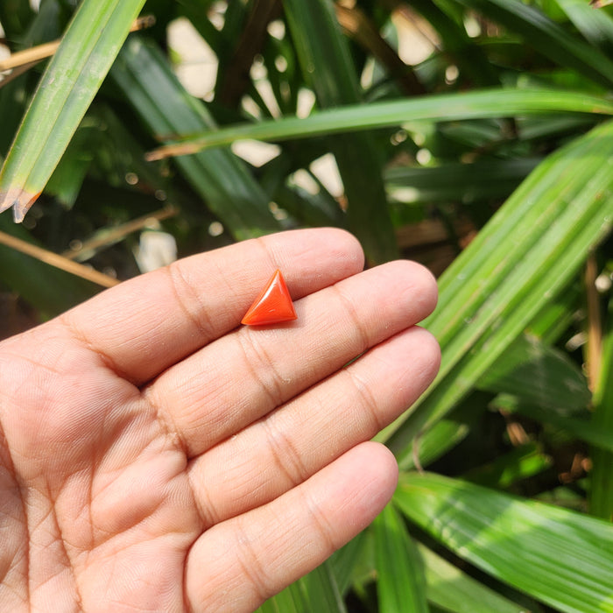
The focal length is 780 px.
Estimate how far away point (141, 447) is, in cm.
20.1
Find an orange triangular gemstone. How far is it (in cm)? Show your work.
Position in the image: (271, 304)
Edges: (254, 325), (286, 285)
Apparent size = sqrt((286 - 254)**2 + (325 - 285)**2) = 51 px
Physical size ~ 1.3 cm
Depth = focal length * physical size / apparent size = 780 * 1.3 / 51 = 19.9 cm
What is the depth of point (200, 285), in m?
0.204
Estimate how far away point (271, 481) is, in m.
0.202
